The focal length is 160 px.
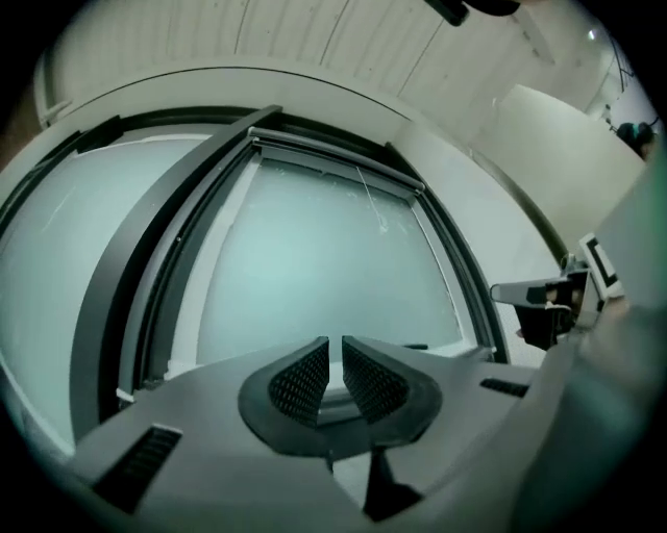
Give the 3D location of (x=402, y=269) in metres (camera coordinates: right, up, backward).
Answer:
(0.215, -0.015, -0.469)

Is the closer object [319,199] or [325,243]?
[325,243]

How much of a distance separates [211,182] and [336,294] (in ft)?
1.279

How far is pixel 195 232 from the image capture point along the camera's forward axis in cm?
25.5

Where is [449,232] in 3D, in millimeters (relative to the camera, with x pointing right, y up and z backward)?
(472, 130, -552)

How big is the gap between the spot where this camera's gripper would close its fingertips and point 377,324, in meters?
0.272

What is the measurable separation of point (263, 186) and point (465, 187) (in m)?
0.801

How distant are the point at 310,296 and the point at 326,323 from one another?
6.7cm

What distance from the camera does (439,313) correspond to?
429 mm

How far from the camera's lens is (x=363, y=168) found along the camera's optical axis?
1.946 feet

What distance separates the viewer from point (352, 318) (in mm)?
337

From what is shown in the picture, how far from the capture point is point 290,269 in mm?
345

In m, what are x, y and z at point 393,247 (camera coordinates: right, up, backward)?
(0.199, 0.058, -0.507)

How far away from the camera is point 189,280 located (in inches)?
9.38

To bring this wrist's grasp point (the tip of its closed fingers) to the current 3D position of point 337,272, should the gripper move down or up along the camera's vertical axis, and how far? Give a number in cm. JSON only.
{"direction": "up", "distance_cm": 3.4}

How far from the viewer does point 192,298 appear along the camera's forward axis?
0.231 metres

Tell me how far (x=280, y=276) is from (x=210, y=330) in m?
0.174

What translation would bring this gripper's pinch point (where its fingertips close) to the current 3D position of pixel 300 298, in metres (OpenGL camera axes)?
(-0.078, -0.017, -0.210)

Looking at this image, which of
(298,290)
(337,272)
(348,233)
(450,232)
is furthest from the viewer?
(450,232)

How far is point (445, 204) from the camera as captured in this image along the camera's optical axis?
0.628 meters

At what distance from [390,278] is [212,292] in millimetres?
434

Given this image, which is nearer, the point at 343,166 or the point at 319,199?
the point at 319,199

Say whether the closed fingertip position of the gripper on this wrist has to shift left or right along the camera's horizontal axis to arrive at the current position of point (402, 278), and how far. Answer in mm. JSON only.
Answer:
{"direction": "right", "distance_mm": 198}

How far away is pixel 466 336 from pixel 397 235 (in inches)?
16.61

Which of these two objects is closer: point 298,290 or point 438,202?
point 298,290

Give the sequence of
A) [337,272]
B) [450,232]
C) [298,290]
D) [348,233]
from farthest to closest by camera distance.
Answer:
[450,232], [348,233], [337,272], [298,290]

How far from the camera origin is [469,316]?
1.321ft
